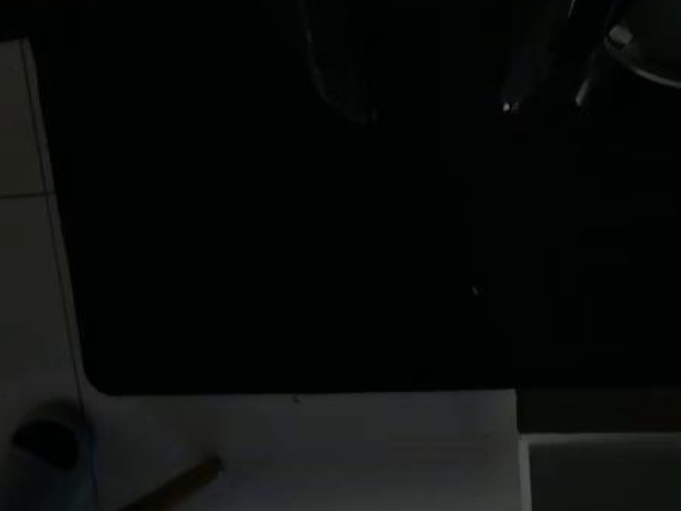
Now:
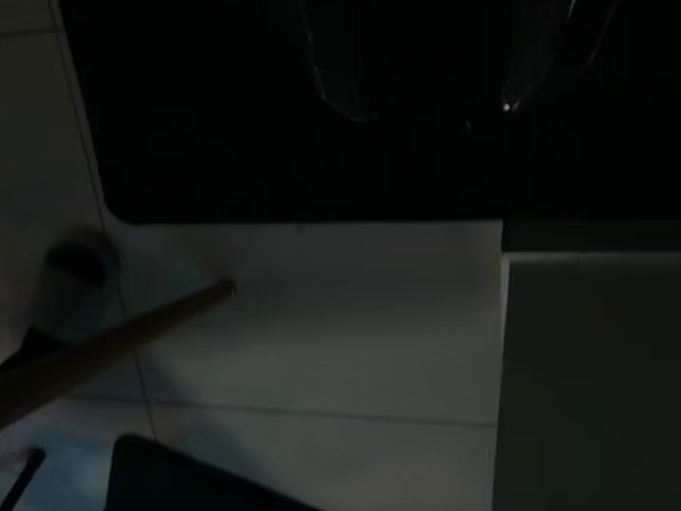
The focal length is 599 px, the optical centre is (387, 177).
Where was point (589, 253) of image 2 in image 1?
[617, 433]
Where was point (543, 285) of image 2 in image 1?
[570, 477]
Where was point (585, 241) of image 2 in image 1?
[610, 417]
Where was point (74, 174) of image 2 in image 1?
[53, 341]
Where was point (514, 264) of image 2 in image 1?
[534, 447]
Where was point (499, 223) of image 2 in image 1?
[513, 393]
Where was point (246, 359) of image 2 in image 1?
out of view
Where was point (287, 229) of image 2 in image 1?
[281, 401]
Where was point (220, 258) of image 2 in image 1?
[207, 433]
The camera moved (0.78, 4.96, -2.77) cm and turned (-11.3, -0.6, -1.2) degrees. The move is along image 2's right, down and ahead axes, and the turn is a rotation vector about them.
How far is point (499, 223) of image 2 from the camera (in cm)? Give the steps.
In image 1: (513, 393)
Lens distortion: small
With the camera's turn undone = (513, 393) rotated by (11.3, 0.6, 1.2) degrees = (510, 270)
Shift in y = 270 - 223 = 47 px
Pixels from centre = 270 - 177 = 93 px
Depth = (focal length · move down - pixels from centre · move ahead) / shift = (599 · 4.96 - 93 · (-2.77)) / 47 = (2971.04 - (-257.61)) / 47 = 3228.65 / 47 = 68.7 cm
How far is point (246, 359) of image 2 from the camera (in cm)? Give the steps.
In image 1: out of view, so can't triangulate
Depth ≈ 82.1 cm
